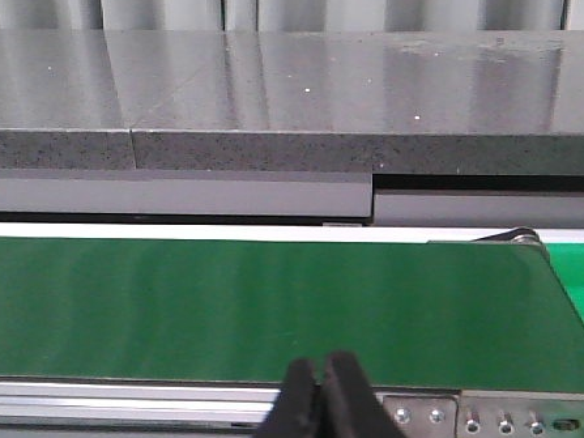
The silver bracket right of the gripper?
Yes
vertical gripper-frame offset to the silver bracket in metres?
down 0.117
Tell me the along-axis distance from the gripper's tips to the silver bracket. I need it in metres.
0.152
